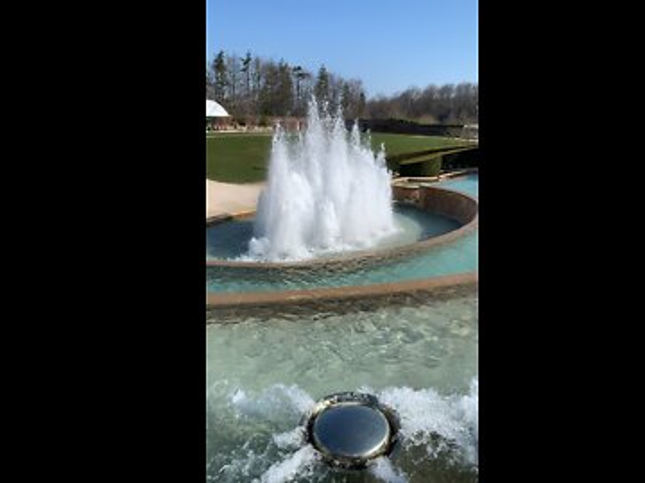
Does the circular metal drain cover measure less than 71 cm from side to side? Return a boolean.
=> True
Can you tell how far the circular metal drain cover is from the camera?
=> Somewhere near 340 cm.
